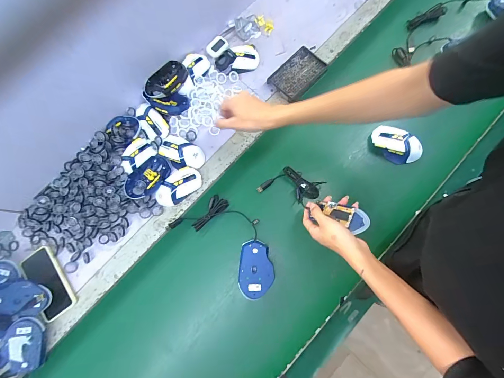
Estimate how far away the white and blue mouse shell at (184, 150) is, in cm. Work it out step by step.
Endpoints: (161, 143), (203, 165)
Actual span ≈ 11.9 cm
Span in the image = sqrt((203 - 161)^2 + (165 - 143)^2) = 47 px
Focal length ≈ 250 px
Distance from the camera = focal length * actual span / span in the image = 250 * 11.9 / 47 = 63.3 cm
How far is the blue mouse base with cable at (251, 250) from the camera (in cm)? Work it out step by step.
Endpoints: (179, 217), (264, 294)
Actual span ≈ 26.2 cm
Span in the image = sqrt((264 - 179)^2 + (294 - 217)^2) = 115 px
Distance from the camera = focal length * actual span / span in the image = 250 * 26.2 / 115 = 57.0 cm
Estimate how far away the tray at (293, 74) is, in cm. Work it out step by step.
Endpoints: (315, 55), (280, 92)
Actual span ≈ 13.6 cm
Span in the image = sqrt((315 - 280)^2 + (92 - 55)^2) = 51 px
Distance from the camera = focal length * actual span / span in the image = 250 * 13.6 / 51 = 66.7 cm
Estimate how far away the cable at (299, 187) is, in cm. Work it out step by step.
Endpoints: (263, 182), (318, 197)
Actual span ≈ 13.6 cm
Span in the image = sqrt((318 - 263)^2 + (197 - 182)^2) = 57 px
Distance from the camera = focal length * actual span / span in the image = 250 * 13.6 / 57 = 59.6 cm
